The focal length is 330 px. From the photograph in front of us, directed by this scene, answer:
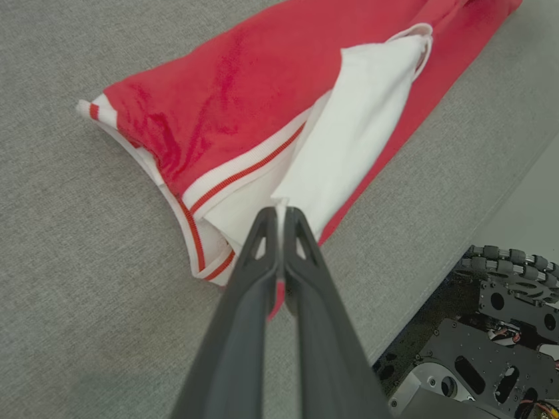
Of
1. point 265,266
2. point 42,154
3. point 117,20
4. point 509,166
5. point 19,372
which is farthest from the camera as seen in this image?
point 509,166

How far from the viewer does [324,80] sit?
233mm

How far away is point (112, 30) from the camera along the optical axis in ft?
0.68

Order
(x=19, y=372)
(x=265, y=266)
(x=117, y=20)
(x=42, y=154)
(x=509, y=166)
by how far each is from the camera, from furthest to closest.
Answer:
1. (x=509, y=166)
2. (x=117, y=20)
3. (x=42, y=154)
4. (x=19, y=372)
5. (x=265, y=266)

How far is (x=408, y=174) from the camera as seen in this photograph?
0.26 m

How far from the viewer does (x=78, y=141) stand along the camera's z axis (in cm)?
18.3

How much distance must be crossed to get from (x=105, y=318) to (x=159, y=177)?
0.08m

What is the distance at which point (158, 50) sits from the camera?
0.21m

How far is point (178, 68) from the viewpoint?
7.45 inches

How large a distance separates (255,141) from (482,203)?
0.695ft

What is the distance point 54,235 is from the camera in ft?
0.56

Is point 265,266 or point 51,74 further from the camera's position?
point 51,74

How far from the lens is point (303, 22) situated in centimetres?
24.0

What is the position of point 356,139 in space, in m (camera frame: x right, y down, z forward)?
(0.031, -0.029, 0.133)

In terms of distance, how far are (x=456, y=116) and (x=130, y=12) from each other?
27.4cm

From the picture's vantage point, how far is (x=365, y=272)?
0.23 meters

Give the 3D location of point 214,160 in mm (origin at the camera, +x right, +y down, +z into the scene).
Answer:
(-39, -29, 191)

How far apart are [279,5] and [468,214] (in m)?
0.23

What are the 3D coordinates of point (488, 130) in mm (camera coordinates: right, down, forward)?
(194, -74, 303)

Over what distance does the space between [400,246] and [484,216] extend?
0.326 ft

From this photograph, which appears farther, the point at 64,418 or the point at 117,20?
the point at 117,20

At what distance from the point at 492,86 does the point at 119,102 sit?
1.096 ft

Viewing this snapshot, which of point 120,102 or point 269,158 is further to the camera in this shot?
point 269,158
